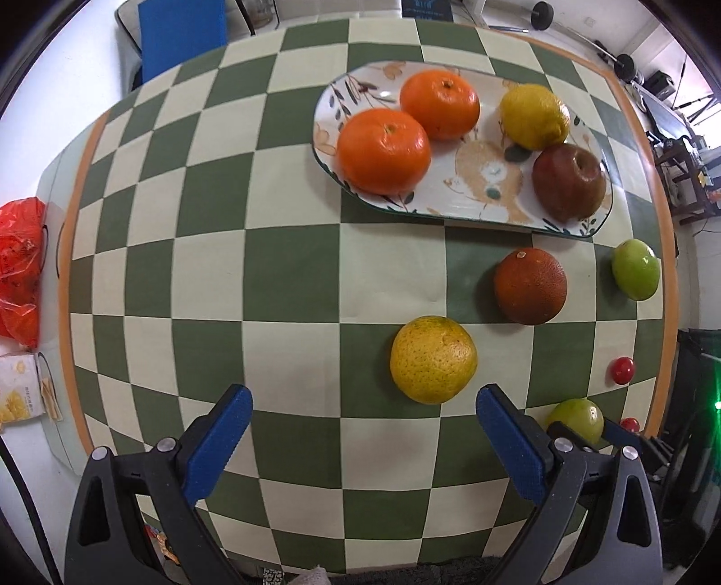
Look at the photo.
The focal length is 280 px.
Prompt: camera to pixel (528,121) distance pls
Tell me briefly.
Response: It's about 14.2 centimetres away.

Prompt: camera to pixel (539,373) distance pls
Tell me briefly.
Response: It's about 19.4 centimetres away.

Prompt: camera to pixel (280,469) distance pls
Tell me briefly.
Response: It's about 20.4 centimetres away.

Prompt: camera to pixel (234,365) distance pls
Tell me briefly.
Response: It's about 20.5 centimetres away.

Prompt: camera to pixel (563,309) distance pls
Tell me briefly.
Response: It's about 19.2 centimetres away.

Prompt: camera to pixel (554,164) distance pls
Tell me briefly.
Response: It's about 14.6 centimetres away.

Prompt: Taking depth into account, what's the distance between pixel (528,121) and pixel (587,391)? Tell me briefly.
Response: Roughly 24.3 centimetres.

Prompt: Pixel (554,164) to pixel (539,373), how far? Tell me briefly.
Response: The distance is about 16.8 centimetres.

